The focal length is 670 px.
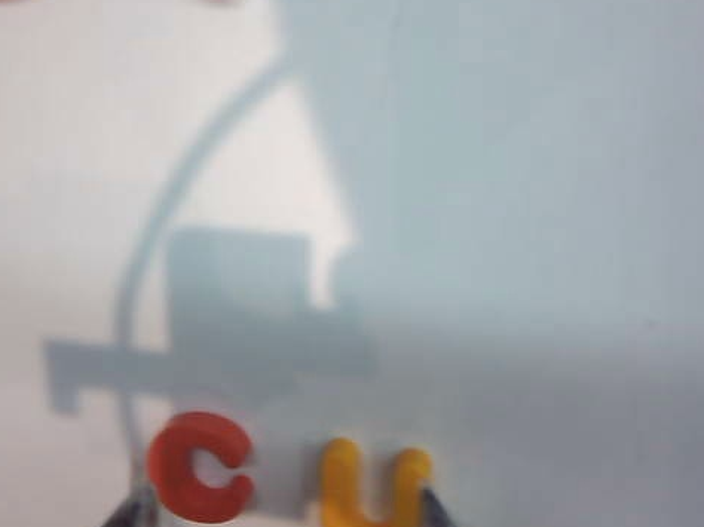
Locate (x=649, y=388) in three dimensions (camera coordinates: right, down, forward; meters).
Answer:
(0.054, 0.022, 0.123)

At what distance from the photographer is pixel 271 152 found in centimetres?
12.3

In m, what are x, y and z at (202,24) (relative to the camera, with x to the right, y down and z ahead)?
(-0.026, -0.042, 0.118)

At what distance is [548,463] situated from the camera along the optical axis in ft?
0.433

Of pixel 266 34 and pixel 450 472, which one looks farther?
pixel 450 472

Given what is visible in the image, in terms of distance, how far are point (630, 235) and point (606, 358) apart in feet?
0.077

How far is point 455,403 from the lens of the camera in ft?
0.433

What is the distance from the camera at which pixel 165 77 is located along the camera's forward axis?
4.81 inches

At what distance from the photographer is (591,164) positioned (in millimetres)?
113

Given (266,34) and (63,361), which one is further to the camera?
(63,361)

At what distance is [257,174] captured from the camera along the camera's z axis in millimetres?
125

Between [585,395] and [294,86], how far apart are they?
3.05 inches

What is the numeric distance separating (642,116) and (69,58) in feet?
0.333

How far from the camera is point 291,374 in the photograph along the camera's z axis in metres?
0.137

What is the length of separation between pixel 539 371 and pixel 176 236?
0.243 feet

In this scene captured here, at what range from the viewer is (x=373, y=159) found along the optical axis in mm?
120

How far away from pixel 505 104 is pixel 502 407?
5.7 centimetres

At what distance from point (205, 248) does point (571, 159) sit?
7.0 cm

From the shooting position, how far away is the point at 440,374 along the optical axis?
0.429 ft

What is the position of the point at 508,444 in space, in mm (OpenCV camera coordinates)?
(30, 35, 132)
